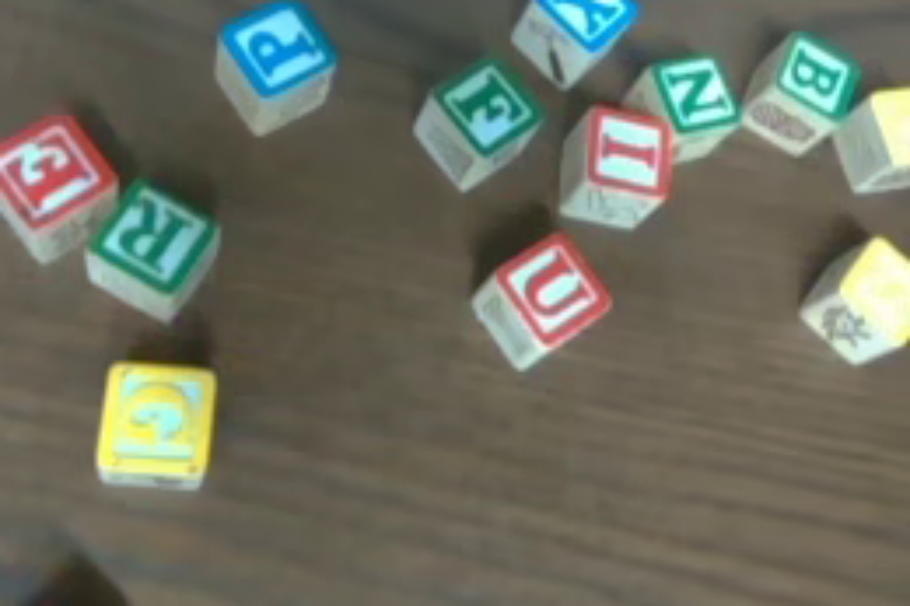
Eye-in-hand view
Question: Would the blue-lettered block located at (271, 57) turn out too wide for fingers spreading to 1 in? Format: JSON
Answer: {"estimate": true}

Question: Say right or left: which way should the yellow cube located at (155, 443) move to be centred horizontally in this photo? Format: JSON
Answer: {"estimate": "right"}

Question: What 3D move in camera directions (left/right, up/down, forward/back) takes the yellow cube located at (155, 443) to the position of the blue-lettered block located at (271, 57)? Answer in inches. Positive means left and down and forward. Format: JSON
Answer: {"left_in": -0.9, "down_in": -4.5, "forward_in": 2.1}

Question: Is the yellow cube located at (155, 443) thinner than 2.9 in in width? Format: JSON
Answer: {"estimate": true}

